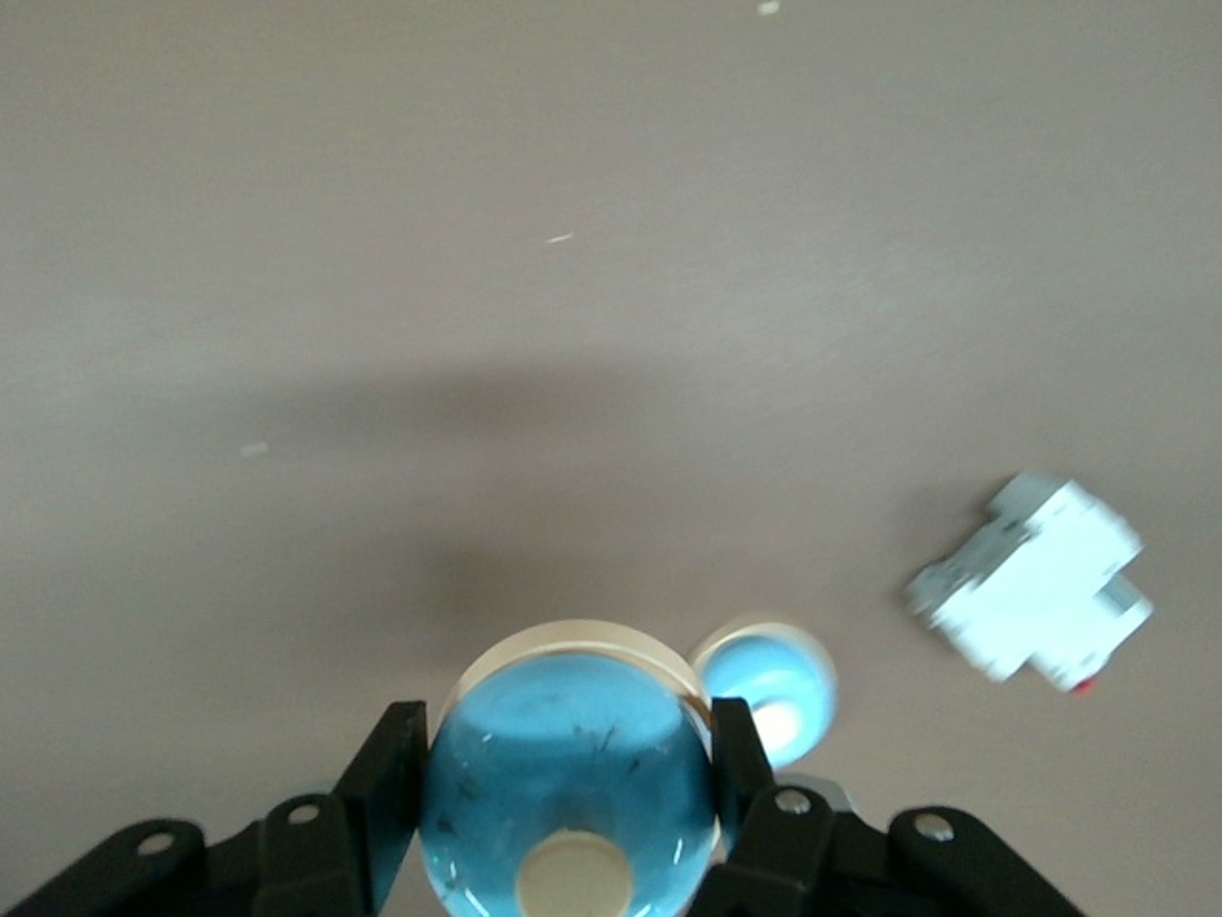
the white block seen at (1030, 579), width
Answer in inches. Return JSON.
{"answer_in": 3.3}

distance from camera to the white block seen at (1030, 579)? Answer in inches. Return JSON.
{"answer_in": 11.7}

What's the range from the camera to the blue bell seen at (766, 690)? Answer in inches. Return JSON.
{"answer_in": 12.2}

